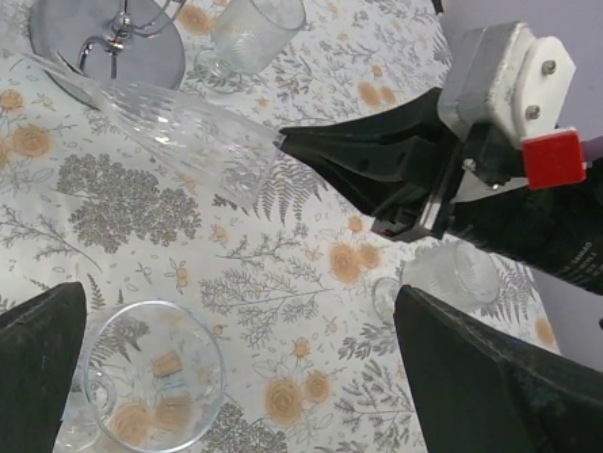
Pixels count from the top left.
Estimate the camera's range to the spot at (431,408).
a: 8.6 centimetres
b: 5.9 centimetres
c: 12.4 centimetres
d: 18.1 centimetres
Answer: c
Assess if the spot at (279,436) is at a larger distance from the camera than the spot at (34,324).
a: No
b: Yes
Answer: b
Check: the spot at (480,440) nearer than 23 centimetres to camera?
a: Yes
b: No
Answer: a
What depth does the camera see the spot at (0,323) at?
a: 6.2 centimetres
b: 10.3 centimetres
Answer: b
Depth reading at the spot at (432,271)?
a: 28.7 centimetres
b: 56.8 centimetres
Answer: b
